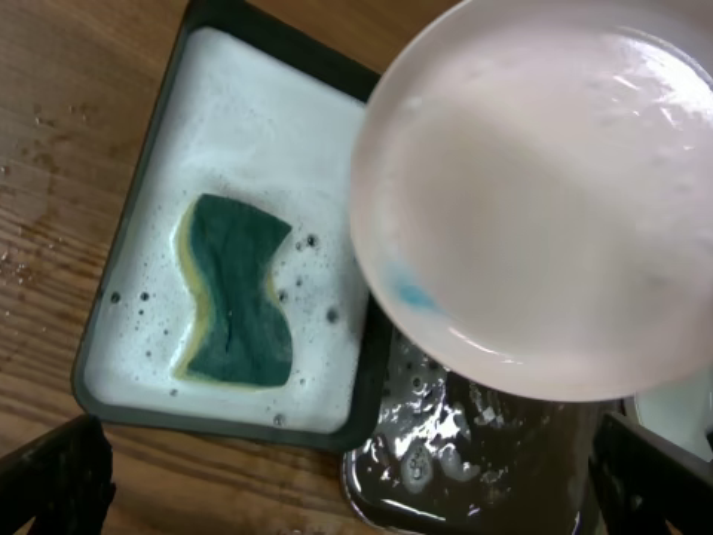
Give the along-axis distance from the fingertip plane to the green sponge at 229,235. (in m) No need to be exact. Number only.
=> 0.21
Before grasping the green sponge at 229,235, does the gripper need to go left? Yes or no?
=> yes
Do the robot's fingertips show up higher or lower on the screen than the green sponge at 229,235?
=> lower
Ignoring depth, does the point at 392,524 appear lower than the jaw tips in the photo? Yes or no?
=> yes
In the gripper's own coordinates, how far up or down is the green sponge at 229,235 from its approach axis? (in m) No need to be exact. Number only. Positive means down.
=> 0.04
